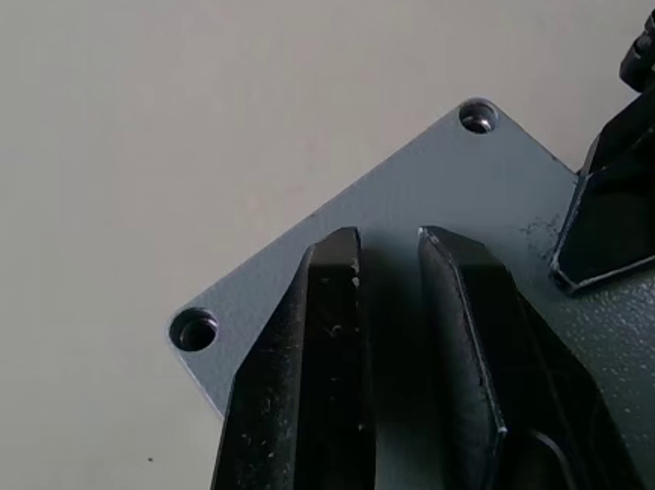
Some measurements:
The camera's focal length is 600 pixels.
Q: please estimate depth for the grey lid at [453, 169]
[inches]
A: 4.5
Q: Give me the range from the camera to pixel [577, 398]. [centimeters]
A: 6.4
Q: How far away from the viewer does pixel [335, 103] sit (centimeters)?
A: 19.7
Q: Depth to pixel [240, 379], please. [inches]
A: 2.6
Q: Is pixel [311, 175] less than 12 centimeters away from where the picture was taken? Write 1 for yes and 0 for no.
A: 0
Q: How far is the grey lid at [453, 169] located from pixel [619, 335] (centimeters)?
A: 4.1
